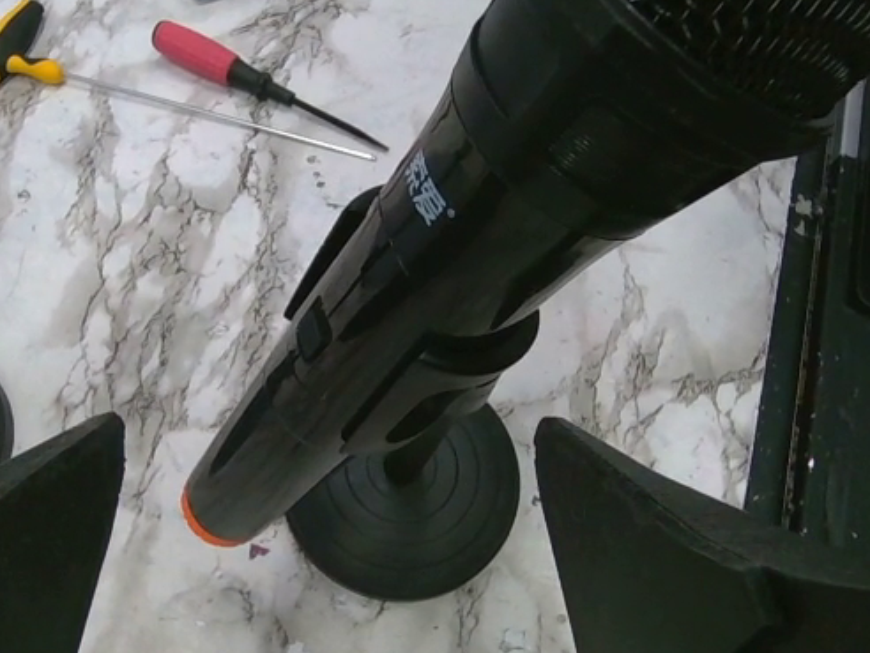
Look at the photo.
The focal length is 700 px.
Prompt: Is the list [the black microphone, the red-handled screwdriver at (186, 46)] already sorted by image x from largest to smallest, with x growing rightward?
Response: yes

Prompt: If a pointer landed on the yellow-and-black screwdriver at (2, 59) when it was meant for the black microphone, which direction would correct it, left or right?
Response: right

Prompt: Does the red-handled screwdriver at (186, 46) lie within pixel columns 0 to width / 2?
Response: yes

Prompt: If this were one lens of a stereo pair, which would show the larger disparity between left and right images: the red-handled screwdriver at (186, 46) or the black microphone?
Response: the black microphone

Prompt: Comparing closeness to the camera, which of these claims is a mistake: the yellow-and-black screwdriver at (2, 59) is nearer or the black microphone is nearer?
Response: the yellow-and-black screwdriver is nearer

